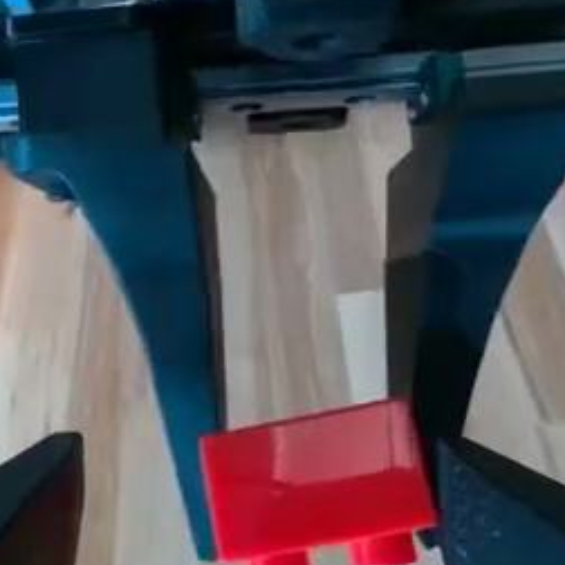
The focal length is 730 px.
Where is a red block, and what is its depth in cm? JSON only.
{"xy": [315, 476], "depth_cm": 10.4}
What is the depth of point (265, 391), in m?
0.413
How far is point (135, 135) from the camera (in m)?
0.104
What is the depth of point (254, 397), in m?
0.412
